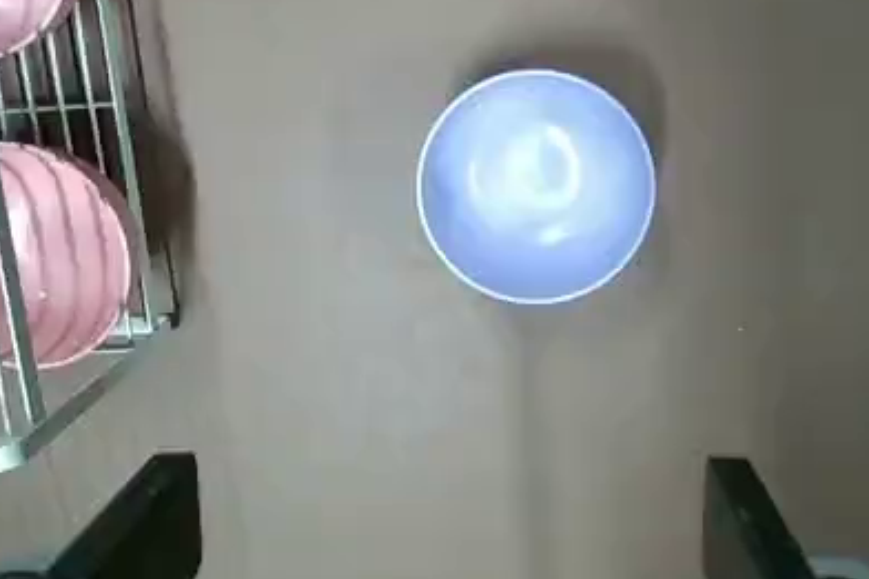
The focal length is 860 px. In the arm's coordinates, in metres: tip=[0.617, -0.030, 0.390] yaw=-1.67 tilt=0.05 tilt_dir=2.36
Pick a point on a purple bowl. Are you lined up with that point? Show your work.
Purple bowl: at (537, 187)
Going straight down, the gripper lands at: (519, 172)
Error right in the picture ≈ 0.011 m
Error up in the picture ≈ -0.009 m
Picture right, in the arm's axes = (cos(yaw), sin(yaw)) = (cos(-1.67), sin(-1.67)) = (-0.099, -0.995)
Picture up, in the arm's axes = (-sin(yaw), cos(yaw)) = (0.995, -0.099)
Move = error right * picture right + error up * picture up = 0.011 * (-0.099, -0.995) + (-0.009) * (0.995, -0.099) = (-0.010, -0.010) m
New position = tip + move = (0.617, -0.030) + (-0.010, -0.010) = (0.607, -0.040) m
Distance to move = sqrt((-0.010)^2 + (-0.010)^2) = 0.014 m
Lined up (within 0.02 m)? 0.014 < 0.02, so yes
